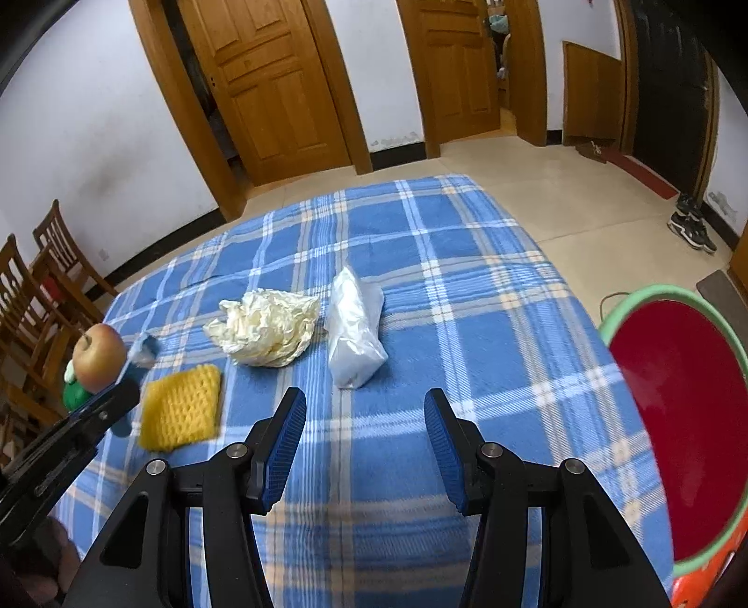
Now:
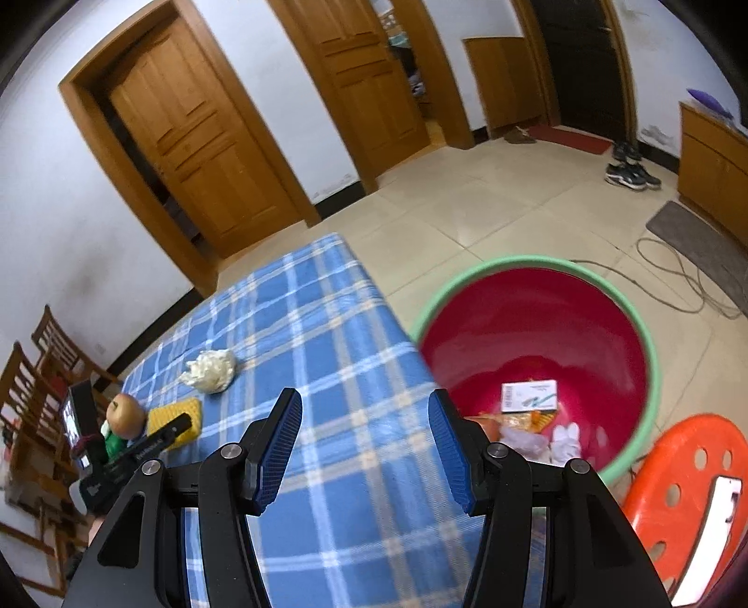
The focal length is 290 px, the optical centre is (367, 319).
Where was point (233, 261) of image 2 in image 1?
[265, 191]
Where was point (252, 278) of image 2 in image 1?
[341, 196]
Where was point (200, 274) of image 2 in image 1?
[227, 196]
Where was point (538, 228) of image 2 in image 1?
[600, 248]
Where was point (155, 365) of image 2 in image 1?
[159, 288]
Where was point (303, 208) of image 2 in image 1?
[356, 153]
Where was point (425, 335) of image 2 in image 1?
hidden
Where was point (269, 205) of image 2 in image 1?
[320, 142]
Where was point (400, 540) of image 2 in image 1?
out of view
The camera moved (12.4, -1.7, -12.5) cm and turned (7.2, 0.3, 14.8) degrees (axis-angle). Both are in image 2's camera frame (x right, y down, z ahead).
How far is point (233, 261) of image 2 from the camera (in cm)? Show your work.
Match in image 1: (265, 191)
Lens distortion: too large to triangulate
Depth ~ 201.6 cm
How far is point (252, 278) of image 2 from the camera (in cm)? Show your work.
Match in image 1: (341, 196)
Lens distortion: too large to triangulate
Depth ~ 42.6 cm
